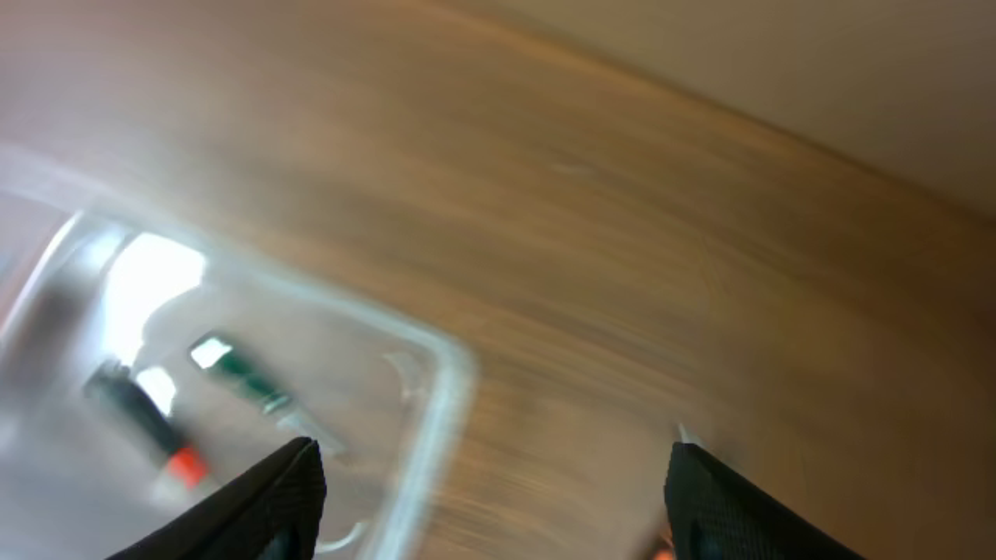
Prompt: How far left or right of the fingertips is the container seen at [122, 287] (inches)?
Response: 10.2 in left.

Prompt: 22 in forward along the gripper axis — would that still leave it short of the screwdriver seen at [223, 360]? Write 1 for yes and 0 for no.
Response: 0

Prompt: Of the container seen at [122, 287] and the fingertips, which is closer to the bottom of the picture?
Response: The fingertips.

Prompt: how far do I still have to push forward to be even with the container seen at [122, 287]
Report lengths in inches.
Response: 9.5 in.

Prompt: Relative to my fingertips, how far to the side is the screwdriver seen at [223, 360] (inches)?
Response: 7.5 in left.

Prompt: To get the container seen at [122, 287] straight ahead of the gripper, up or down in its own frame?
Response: Down.

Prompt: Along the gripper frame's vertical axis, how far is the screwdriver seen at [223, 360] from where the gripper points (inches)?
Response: 5.0 in down.

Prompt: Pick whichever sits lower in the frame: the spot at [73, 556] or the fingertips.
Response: The spot at [73, 556].

